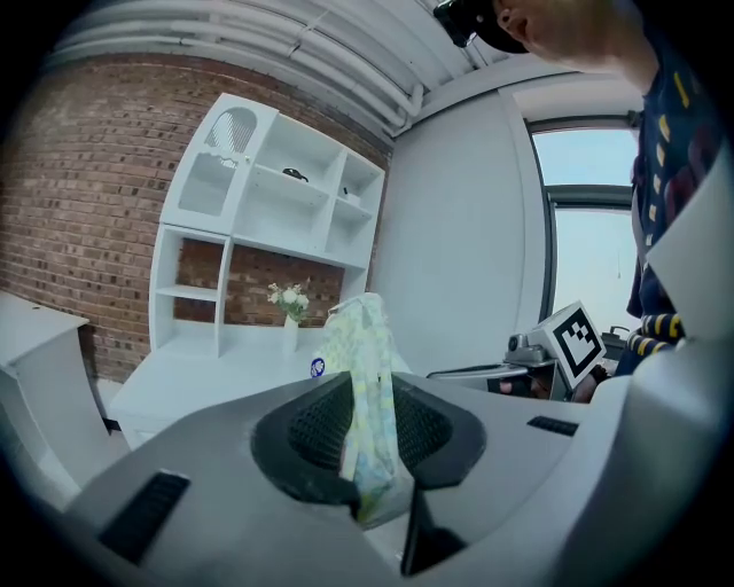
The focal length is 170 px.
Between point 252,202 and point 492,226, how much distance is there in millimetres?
1297

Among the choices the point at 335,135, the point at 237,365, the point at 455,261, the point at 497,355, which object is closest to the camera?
the point at 237,365

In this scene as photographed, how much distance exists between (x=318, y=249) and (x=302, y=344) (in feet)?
1.855

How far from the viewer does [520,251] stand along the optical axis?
26.30 inches

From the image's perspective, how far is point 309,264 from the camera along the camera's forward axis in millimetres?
1114

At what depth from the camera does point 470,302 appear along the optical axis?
2.772 ft

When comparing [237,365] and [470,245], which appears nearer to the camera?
[237,365]

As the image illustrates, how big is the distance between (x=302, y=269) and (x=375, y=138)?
1.417 meters

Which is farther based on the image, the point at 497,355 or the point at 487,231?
the point at 487,231

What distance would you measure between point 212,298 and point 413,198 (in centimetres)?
139.1

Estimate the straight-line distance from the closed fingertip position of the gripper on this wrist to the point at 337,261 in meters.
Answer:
0.829

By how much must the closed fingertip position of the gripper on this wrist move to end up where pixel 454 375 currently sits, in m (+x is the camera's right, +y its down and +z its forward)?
(0.089, 0.039, 0.057)

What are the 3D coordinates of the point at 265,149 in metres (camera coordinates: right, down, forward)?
(-0.572, -0.803, 0.733)

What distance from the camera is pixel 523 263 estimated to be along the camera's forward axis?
653 millimetres

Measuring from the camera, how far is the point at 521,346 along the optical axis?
179 millimetres

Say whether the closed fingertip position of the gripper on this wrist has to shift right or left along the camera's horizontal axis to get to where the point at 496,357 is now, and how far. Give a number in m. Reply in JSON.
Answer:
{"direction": "right", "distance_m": 0.625}

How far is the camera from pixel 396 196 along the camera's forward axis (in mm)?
1364

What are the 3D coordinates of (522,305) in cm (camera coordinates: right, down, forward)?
(71.1, 6.6, 63.3)

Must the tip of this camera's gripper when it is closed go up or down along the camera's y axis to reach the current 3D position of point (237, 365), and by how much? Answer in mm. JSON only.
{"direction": "down", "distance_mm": 253}

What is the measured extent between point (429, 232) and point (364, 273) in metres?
0.529

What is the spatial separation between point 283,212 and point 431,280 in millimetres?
976

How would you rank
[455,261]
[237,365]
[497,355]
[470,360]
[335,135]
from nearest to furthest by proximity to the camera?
[237,365], [497,355], [470,360], [455,261], [335,135]

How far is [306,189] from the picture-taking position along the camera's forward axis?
30.20 inches

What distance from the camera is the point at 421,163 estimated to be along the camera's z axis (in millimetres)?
1182

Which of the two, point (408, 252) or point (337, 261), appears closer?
point (337, 261)

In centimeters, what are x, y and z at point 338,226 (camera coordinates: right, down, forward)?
(-18.6, -43.5, 111.3)

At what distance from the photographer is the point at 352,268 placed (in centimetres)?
110.6
